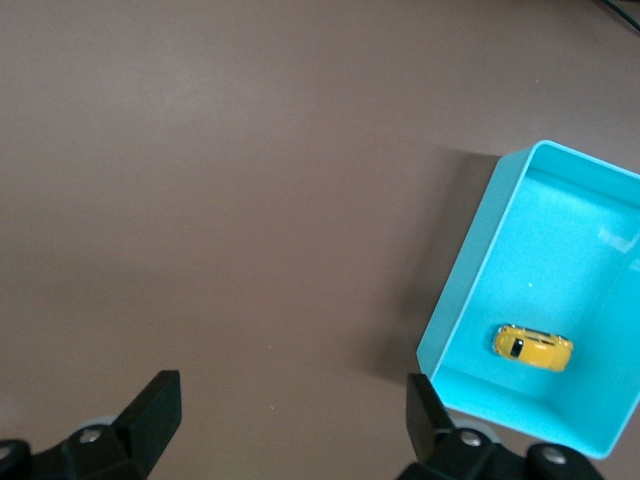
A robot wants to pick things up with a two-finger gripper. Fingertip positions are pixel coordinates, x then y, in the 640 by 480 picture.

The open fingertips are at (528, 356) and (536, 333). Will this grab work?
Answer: No

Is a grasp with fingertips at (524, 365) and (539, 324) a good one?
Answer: Yes

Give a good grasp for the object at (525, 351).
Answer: [[522, 365], [537, 323]]

